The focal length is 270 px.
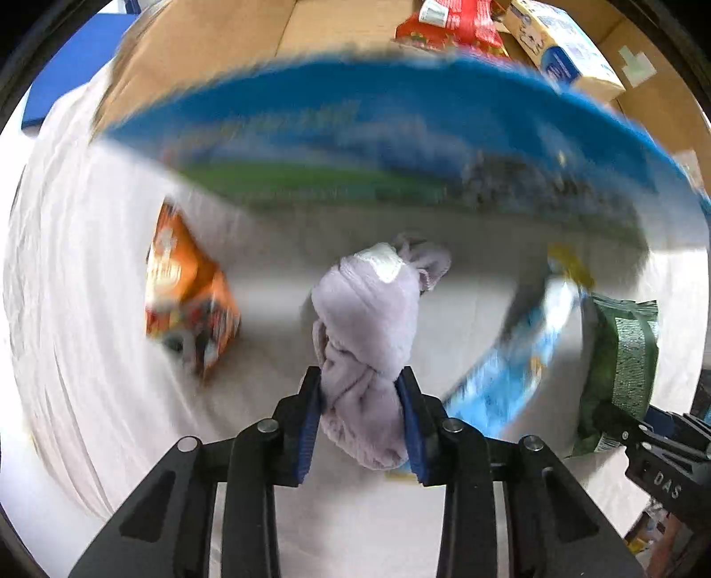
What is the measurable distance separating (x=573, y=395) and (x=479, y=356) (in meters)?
0.105

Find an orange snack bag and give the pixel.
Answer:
[186, 293]

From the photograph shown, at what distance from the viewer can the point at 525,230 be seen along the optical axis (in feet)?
0.556

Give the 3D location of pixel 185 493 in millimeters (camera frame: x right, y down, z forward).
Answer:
(-43, 48, 47)

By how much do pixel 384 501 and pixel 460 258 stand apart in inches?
7.49

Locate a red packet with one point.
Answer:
(449,26)

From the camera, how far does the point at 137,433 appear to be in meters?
0.174

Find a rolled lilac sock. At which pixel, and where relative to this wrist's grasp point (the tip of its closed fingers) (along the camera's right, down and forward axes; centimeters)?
[368, 329], offset (0.5, -2.6, -2.4)

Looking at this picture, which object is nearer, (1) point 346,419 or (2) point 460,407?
(1) point 346,419

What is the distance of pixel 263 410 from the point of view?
0.174 meters

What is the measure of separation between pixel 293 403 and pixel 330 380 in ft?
0.068

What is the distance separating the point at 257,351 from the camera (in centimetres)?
17.6

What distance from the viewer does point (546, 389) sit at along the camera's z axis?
0.165 metres

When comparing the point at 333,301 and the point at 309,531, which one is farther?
the point at 309,531

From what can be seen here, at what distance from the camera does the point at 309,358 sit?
6.88 inches

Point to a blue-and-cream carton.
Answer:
[565,48]

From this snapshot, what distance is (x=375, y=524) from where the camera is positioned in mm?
176

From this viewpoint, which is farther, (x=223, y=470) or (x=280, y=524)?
(x=280, y=524)

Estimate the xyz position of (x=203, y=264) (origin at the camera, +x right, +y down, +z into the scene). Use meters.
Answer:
(-0.106, -0.029, 0.170)

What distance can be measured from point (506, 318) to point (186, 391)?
9.46 inches

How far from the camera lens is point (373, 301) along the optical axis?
107mm
